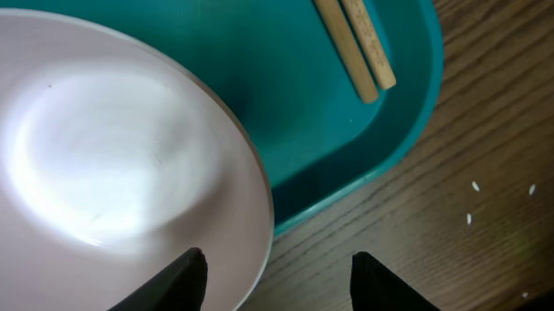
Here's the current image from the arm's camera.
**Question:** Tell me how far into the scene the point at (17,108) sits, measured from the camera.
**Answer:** Approximately 10.8 centimeters.

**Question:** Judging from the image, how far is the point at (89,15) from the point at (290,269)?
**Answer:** Somewhere around 15.1 centimeters.

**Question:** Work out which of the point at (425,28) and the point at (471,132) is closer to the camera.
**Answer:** The point at (425,28), I think.

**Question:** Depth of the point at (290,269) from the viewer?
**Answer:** It's about 16.8 centimeters away.

